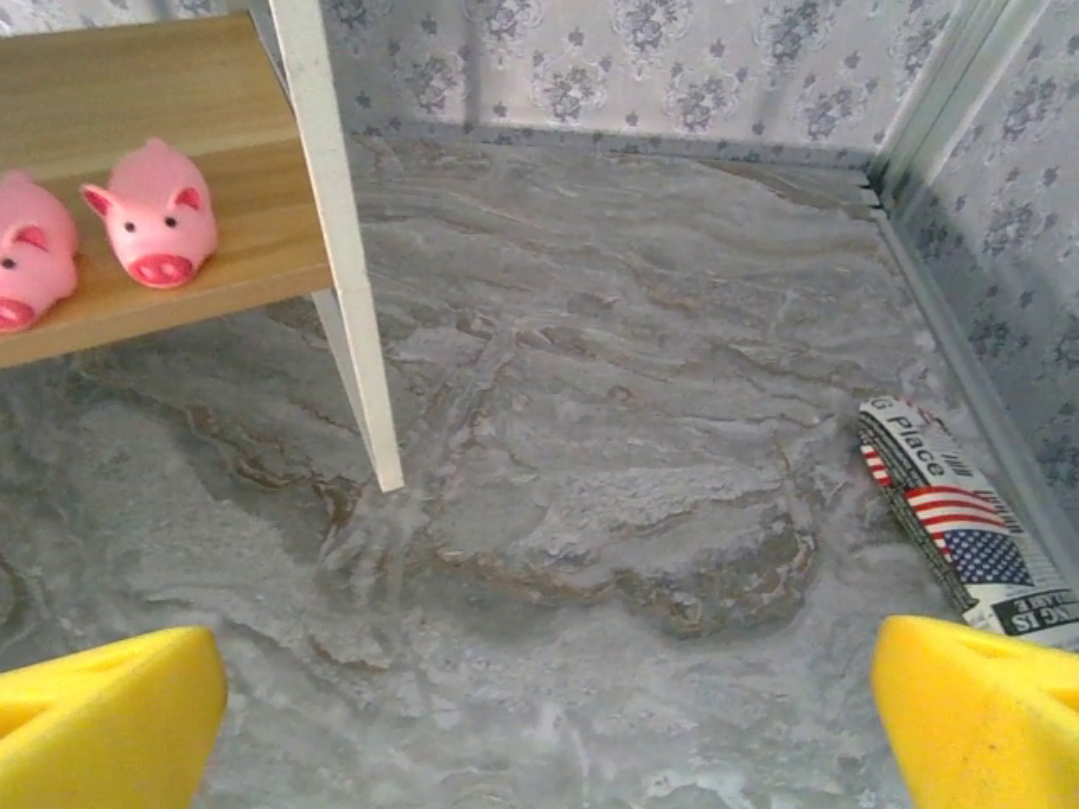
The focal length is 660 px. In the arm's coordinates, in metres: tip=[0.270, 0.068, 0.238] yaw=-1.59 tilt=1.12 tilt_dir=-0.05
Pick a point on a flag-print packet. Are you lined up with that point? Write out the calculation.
Flag-print packet: pixel (990, 565)
Going straight down, the gripper lands: below the image
Gap right in the image ≈ 0.233 m
Gap up in the image ≈ 0.107 m
Image right, in the arm's axes = (cos(yaw), sin(yaw)) = (cos(-1.59), sin(-1.59)) = (-0.019, -1.000)
Image up, in the arm's axes = (-sin(yaw), cos(yaw)) = (1.000, -0.019)
Move = gap right × image right + gap up × image up = 0.233 × (-0.019, -1.000) + 0.107 × (1.000, -0.019) = (0.103, -0.235) m
New position = tip + move = (0.270, 0.068) + (0.103, -0.235) = (0.373, -0.167) m
Distance to move = √(0.103² + (-0.235)²) = 0.257 m
Lined up (within 0.02 m)? 0.257 ≥ 0.02, so no
